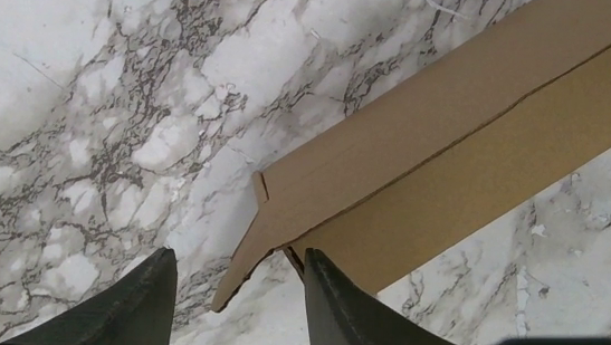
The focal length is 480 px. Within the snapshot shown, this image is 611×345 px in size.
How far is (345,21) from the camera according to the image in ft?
0.860

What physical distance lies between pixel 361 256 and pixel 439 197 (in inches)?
1.36

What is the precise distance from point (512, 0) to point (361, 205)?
168 mm

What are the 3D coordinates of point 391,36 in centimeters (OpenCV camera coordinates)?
(4.5, -7.2, 26.5)

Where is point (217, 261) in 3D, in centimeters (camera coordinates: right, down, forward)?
(-5.0, 5.0, 26.6)

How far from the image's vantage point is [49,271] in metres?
0.257

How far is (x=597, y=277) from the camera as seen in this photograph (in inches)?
11.47

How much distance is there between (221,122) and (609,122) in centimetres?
17.2

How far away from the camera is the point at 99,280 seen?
261 mm

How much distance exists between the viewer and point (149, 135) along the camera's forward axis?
0.256 metres

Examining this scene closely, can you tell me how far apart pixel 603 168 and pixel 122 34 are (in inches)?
10.79

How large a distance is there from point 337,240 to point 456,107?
2.79 inches

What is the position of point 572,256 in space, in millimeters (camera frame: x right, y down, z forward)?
(152, 49, 288)

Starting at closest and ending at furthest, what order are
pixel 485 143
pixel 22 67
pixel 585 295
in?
1. pixel 485 143
2. pixel 22 67
3. pixel 585 295

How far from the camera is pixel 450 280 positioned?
282 millimetres

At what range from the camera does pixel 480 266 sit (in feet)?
0.929

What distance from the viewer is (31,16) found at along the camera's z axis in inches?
9.62

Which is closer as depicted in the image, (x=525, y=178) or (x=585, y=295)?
(x=525, y=178)

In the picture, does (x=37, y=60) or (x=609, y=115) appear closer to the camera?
(x=609, y=115)

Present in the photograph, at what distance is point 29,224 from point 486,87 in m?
0.238

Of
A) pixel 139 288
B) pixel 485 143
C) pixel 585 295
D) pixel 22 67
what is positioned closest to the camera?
pixel 139 288

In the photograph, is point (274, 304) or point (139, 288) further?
point (274, 304)

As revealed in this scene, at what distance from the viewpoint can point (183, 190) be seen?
10.28 inches
